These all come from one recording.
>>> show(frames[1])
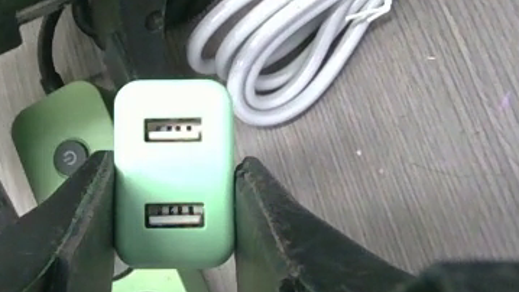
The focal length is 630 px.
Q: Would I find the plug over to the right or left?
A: Left.
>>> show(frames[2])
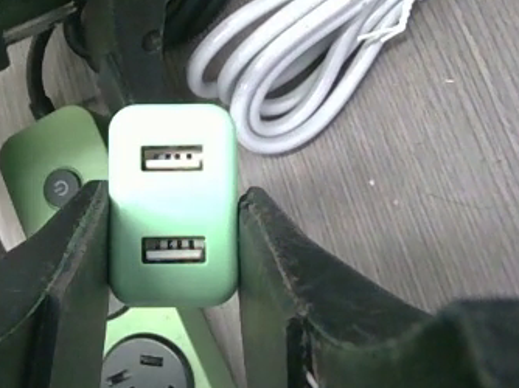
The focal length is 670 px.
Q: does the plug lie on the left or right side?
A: Left.
